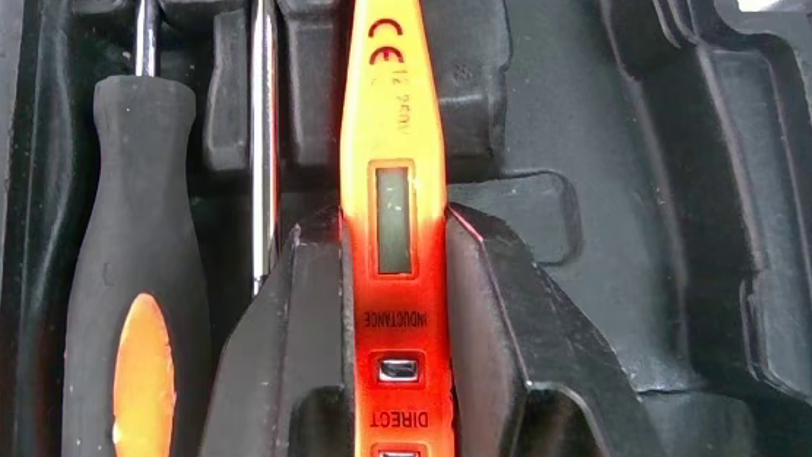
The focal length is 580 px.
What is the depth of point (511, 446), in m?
0.06
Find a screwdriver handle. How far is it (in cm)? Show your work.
Location: (138, 339)
Edges: (68, 308), (205, 313)
Size in the image = sqrt((205 - 68)**2 + (313 - 308)**2) = 137 px
Physical size ~ 2.1 cm
Depth = focal length * physical size / size in the image = 580 * 2.1 / 137 = 8.9 cm
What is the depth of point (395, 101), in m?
0.09
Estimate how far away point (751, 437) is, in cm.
10.1
